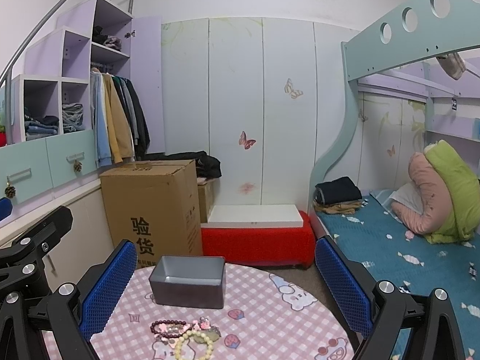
If the left half of the photo were blacked out, could you still see the part of the tall cardboard box at pixel (151, 200)?
Answer: No.
With the white board at pixel (236, 58) in the right hand and the grey box at pixel (176, 289) in the left, each pinched across its width, which hand has the smaller gap between its fingers, left arm or right arm?
Answer: Left arm.
If you could just squeeze the white board at pixel (236, 58) through an opening, would the grey box at pixel (176, 289) make it through that same opening?
Answer: Yes.
